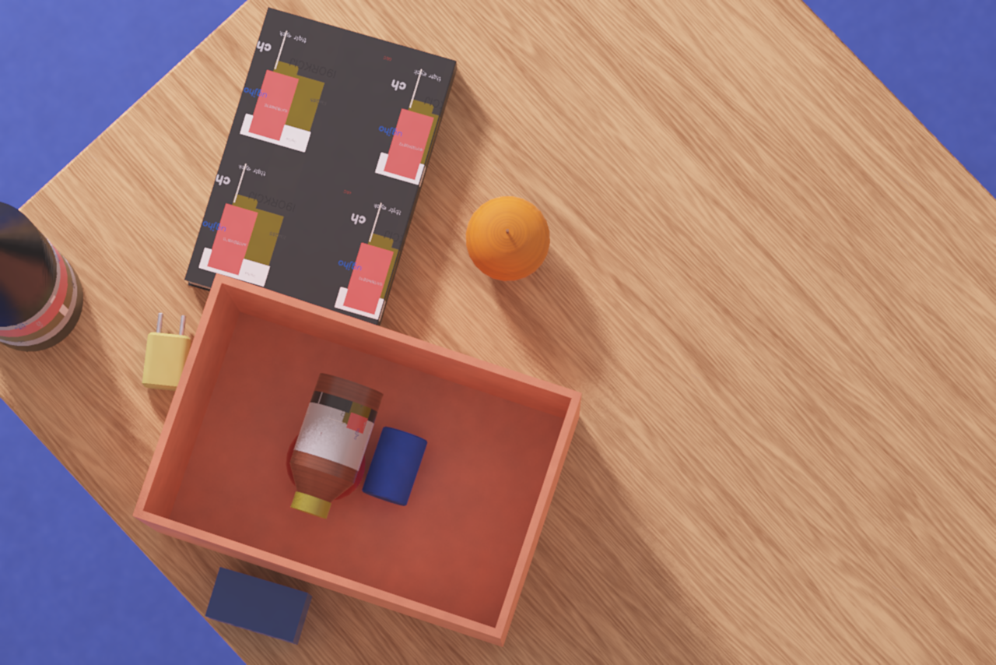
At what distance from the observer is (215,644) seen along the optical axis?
357.7 cm

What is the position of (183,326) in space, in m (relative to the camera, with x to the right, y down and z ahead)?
(-0.260, -0.005, 2.803)

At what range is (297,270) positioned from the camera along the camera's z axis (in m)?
2.789

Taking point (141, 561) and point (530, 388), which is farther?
point (141, 561)

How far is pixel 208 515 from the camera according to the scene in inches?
109.85

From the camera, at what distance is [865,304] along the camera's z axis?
2.809m

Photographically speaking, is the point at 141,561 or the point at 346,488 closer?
the point at 346,488

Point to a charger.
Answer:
(165, 357)

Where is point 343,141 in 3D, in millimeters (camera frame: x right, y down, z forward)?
(-128, -158, 2803)

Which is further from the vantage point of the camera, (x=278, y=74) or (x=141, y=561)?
(x=141, y=561)

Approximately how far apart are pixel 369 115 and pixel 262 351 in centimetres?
21.4

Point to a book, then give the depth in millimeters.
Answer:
(323, 166), 2800 millimeters

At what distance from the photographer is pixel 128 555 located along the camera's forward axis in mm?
3590

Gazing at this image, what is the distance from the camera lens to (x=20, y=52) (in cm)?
366.2

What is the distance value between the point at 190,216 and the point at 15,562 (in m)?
0.875

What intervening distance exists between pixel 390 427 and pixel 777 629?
0.357 metres

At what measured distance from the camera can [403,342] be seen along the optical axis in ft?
8.657

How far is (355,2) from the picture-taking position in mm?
2848

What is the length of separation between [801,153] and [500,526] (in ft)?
1.310
